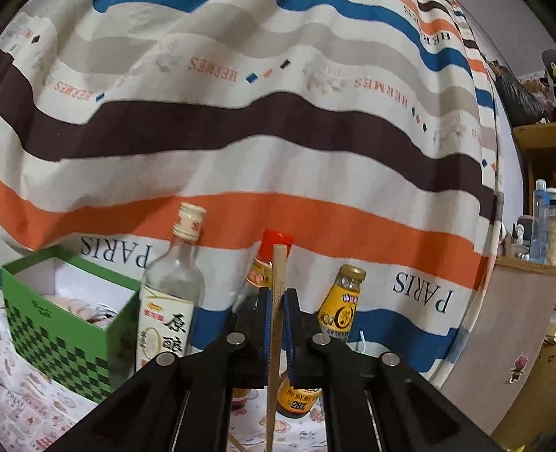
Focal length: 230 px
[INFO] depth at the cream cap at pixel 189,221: 21.5 centimeters
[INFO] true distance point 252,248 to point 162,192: 14.1 centimeters
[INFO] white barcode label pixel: Not in this picture
